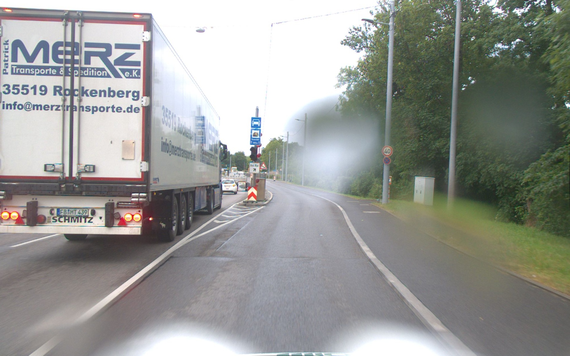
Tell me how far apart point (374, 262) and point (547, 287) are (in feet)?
9.89

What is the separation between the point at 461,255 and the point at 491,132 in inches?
715

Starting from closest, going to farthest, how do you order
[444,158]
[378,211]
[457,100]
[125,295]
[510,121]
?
[125,295] < [378,211] < [510,121] < [457,100] < [444,158]

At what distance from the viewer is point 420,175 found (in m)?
35.0

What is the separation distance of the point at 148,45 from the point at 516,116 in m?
24.2

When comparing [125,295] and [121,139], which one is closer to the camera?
[125,295]

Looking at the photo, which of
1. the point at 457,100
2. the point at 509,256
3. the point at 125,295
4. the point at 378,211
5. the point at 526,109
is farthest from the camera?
the point at 457,100

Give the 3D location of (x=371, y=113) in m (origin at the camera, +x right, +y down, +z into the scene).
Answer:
(9.71, -6.92, 56.63)

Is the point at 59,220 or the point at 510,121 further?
the point at 510,121

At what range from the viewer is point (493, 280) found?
707 centimetres

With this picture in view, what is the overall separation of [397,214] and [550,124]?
372 inches

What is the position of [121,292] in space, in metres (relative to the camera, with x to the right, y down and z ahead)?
(-2.22, 1.47, 6.31)

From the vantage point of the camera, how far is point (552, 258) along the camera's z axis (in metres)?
8.74

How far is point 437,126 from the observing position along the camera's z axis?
30.2 meters

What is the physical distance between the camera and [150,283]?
7261 mm

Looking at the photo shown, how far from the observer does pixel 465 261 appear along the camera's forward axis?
28.5 ft

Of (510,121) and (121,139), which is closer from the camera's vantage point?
(121,139)

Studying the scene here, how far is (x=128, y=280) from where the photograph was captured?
714 cm

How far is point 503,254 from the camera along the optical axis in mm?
9103

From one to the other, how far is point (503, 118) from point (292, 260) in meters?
19.6

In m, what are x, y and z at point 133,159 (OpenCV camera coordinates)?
(-2.42, -0.23, 7.40)

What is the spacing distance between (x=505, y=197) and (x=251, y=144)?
1418cm

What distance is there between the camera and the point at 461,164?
89.3ft
